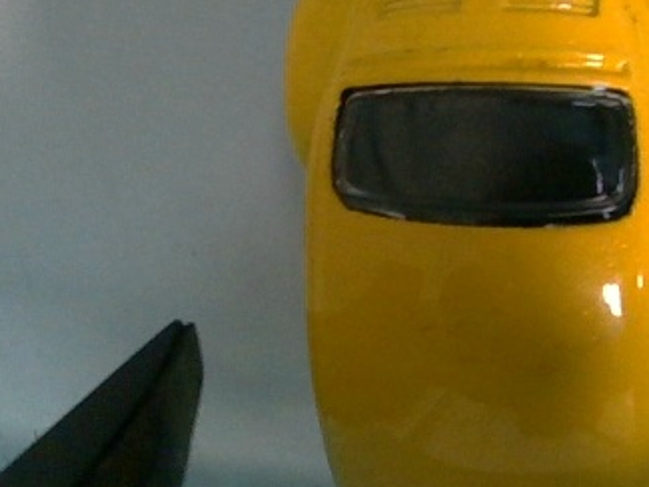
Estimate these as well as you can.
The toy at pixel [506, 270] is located 3.7 cm from the end effector's fingertips.
